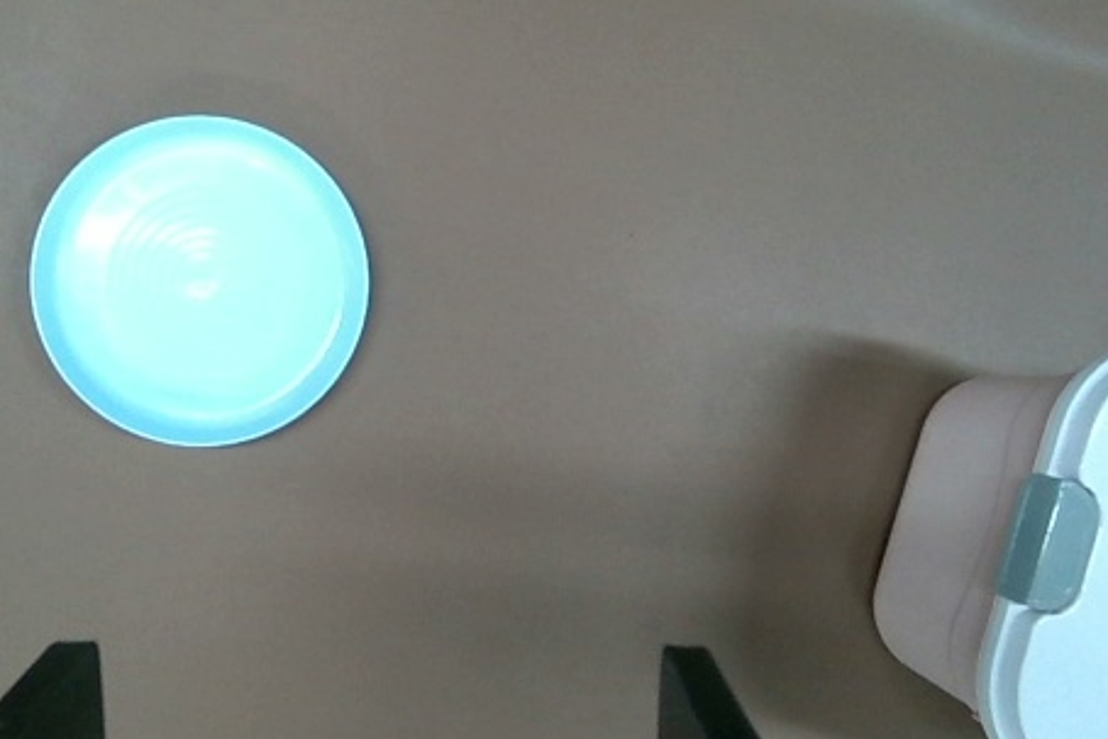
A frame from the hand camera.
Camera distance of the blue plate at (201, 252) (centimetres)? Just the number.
54.3

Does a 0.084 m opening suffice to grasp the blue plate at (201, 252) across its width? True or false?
false

